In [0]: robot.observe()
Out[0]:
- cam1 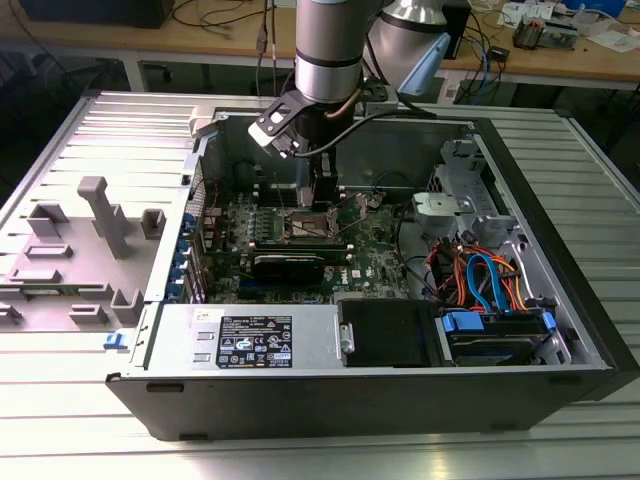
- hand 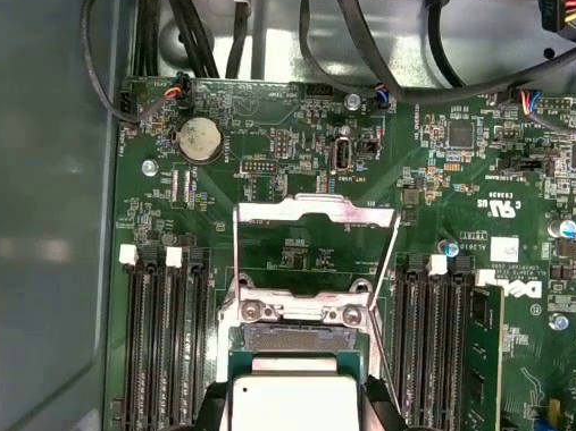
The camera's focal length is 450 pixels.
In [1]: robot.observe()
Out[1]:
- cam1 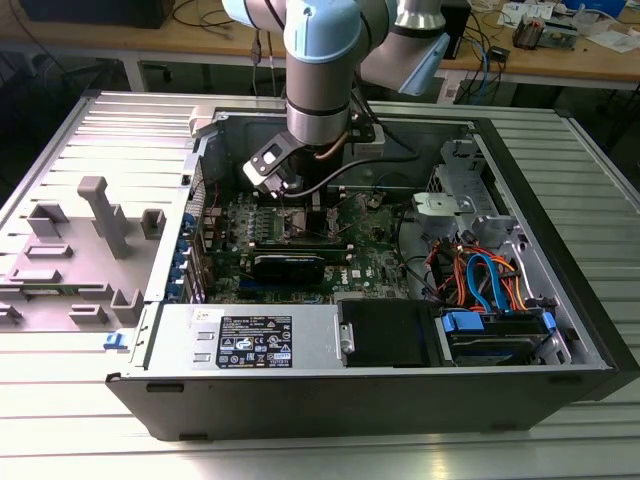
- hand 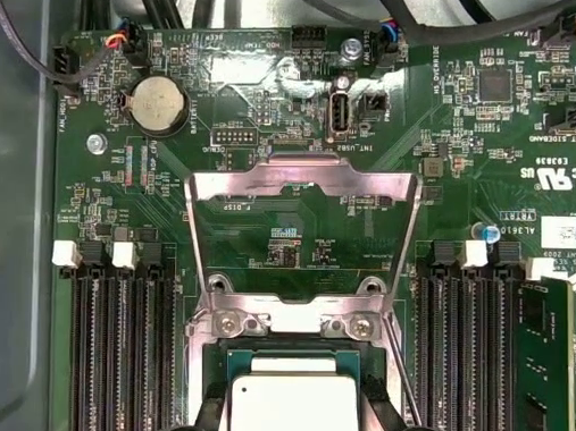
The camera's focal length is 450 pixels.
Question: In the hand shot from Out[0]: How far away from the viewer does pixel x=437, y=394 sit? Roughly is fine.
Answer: 211 millimetres

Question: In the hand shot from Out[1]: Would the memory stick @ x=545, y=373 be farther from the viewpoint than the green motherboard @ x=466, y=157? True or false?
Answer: False

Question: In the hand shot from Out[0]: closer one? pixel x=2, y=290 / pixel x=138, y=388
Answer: Pixel x=2, y=290

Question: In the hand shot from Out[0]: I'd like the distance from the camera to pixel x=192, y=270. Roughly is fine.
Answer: 197 millimetres

